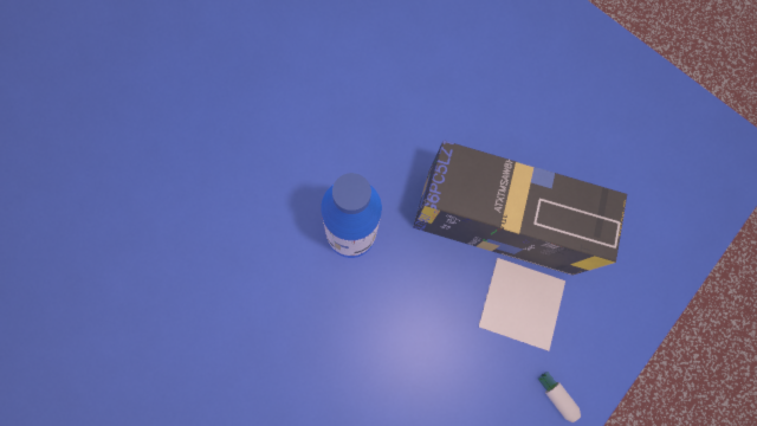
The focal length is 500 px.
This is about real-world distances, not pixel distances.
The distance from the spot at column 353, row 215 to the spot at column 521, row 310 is 23.0 cm.
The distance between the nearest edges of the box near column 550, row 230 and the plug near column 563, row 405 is 10.5 cm.
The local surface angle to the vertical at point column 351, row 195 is 90°.
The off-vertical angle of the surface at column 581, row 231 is 90°.
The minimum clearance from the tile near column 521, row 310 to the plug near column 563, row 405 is 2.1 cm.
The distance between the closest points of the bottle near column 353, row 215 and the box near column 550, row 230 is 4.0 cm.
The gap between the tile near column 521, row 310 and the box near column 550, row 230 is 0.6 cm.
